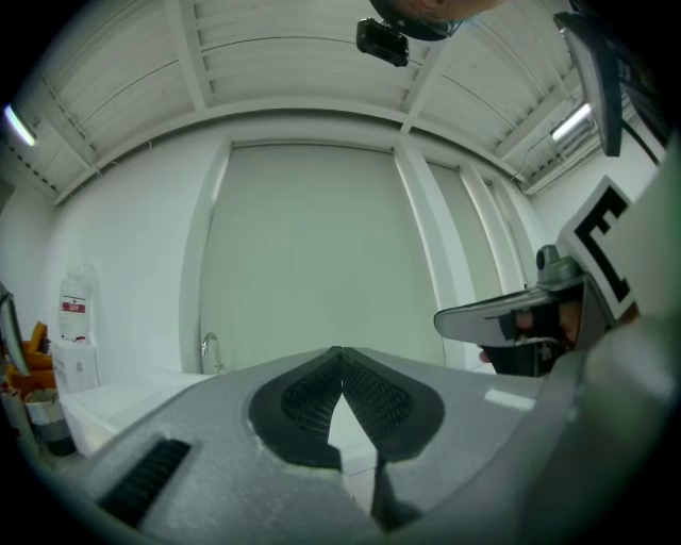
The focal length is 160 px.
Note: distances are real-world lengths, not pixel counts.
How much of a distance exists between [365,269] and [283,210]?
26.98 inches

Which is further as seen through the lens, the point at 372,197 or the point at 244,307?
the point at 372,197

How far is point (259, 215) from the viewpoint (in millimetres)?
978

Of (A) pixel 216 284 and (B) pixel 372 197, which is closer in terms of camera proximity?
(A) pixel 216 284

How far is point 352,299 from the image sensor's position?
0.96 m

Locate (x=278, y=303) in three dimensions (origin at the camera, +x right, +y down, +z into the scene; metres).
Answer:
(-0.355, 0.184, 0.862)

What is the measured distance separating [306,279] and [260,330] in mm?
393

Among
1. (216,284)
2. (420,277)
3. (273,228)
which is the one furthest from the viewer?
(420,277)

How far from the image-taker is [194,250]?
74.9cm

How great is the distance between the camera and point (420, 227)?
1.23 m

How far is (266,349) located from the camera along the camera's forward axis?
0.78 metres

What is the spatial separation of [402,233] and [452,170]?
150.0 centimetres

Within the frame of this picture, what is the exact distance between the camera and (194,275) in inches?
29.17

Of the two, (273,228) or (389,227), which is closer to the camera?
(273,228)

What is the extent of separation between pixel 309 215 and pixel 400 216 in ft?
2.38

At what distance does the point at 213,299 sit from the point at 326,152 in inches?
57.76

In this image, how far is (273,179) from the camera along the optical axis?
108.0cm

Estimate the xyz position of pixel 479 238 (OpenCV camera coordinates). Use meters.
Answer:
(1.491, -0.350, 1.405)

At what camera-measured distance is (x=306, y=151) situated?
122.7cm

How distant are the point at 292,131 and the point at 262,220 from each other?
0.94 m

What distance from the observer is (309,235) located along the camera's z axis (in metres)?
1.01

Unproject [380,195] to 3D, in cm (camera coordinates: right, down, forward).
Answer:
(32.5, -63.1, 124.0)

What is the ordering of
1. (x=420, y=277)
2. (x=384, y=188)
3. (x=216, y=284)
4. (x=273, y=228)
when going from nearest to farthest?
(x=216, y=284) < (x=273, y=228) < (x=420, y=277) < (x=384, y=188)
